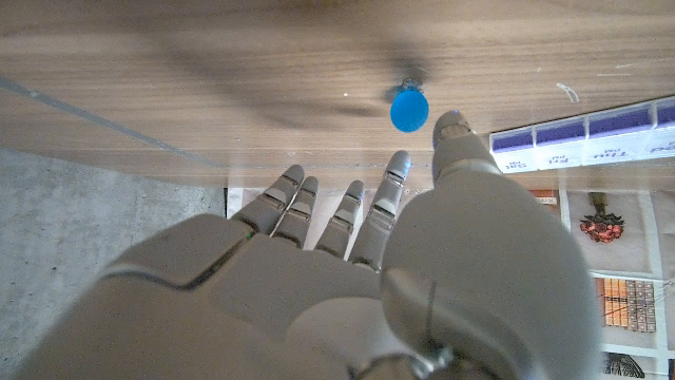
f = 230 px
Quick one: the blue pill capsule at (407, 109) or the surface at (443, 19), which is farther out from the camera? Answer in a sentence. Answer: That would be the blue pill capsule at (407, 109).
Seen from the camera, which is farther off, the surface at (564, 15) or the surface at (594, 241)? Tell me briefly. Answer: The surface at (594, 241).
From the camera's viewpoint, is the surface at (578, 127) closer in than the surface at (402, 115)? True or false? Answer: false
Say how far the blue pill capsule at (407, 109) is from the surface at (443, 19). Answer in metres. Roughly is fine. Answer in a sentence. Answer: That's roughly 0.05 m.
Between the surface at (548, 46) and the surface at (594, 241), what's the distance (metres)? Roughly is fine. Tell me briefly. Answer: Best guess: 0.70 m.
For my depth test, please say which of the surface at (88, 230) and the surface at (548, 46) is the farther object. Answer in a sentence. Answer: The surface at (88, 230) is further away.
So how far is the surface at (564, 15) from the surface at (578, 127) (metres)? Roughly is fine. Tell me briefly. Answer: Roughly 0.13 m in a straight line.
